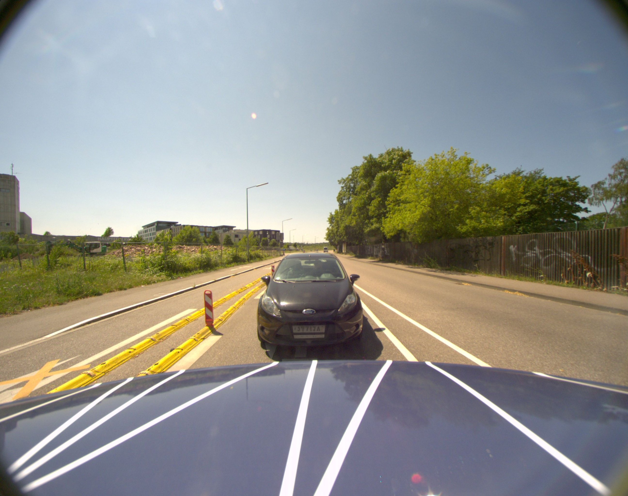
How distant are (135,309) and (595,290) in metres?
14.8

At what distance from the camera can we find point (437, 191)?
14.8 m

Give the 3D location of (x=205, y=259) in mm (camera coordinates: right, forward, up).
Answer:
(-7872, 15745, -605)

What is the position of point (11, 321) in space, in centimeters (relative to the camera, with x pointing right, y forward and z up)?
(-731, 530, -171)

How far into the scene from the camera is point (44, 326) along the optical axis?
4.99 m

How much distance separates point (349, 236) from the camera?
34.3 m

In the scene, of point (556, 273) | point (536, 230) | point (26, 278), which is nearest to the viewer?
point (556, 273)

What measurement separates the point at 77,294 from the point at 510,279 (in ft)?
55.9

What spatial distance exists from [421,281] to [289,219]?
4406 cm

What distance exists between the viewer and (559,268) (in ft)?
28.2

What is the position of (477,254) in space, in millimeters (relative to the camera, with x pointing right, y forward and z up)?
(9192, 12486, -223)

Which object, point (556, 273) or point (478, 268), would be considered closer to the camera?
point (556, 273)

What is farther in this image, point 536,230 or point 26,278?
point 536,230

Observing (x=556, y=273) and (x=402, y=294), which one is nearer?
(x=402, y=294)

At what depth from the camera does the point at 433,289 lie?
930 cm

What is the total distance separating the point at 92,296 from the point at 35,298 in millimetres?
1206

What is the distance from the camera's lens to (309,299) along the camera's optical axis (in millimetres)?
3339

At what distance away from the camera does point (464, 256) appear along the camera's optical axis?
1344cm

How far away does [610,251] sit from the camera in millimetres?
7151

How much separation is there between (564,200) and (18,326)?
76.5 metres

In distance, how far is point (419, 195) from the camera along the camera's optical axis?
14.7m

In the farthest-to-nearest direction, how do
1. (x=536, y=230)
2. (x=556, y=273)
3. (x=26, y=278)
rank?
1. (x=536, y=230)
2. (x=26, y=278)
3. (x=556, y=273)

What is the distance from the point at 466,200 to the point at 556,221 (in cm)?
4728
